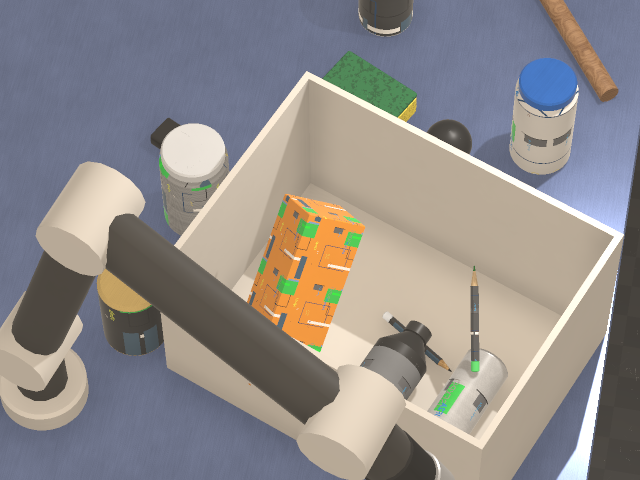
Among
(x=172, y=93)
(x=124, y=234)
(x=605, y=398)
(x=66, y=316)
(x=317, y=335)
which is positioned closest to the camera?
(x=124, y=234)

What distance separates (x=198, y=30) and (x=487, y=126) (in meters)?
0.376

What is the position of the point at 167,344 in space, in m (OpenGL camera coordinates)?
(-0.169, -0.116, -2.932)

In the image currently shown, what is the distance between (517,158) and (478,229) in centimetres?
16.8

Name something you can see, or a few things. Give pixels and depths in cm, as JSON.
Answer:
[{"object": "pencil", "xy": [474, 323], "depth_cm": 290.7}]

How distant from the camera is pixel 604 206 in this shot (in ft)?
10.138

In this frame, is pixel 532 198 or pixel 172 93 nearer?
pixel 532 198

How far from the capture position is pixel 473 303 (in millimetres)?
2907

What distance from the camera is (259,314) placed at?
252.1cm

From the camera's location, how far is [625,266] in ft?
12.674

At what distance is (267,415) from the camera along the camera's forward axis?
292.8 cm

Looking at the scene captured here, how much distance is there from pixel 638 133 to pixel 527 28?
198mm

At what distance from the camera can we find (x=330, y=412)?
247.6 cm

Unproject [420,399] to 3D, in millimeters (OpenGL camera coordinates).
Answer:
(113, -179, -2958)

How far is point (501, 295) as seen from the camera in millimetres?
3026

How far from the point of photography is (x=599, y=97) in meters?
3.153

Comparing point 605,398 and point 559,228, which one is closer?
point 559,228

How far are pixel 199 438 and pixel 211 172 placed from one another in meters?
0.297
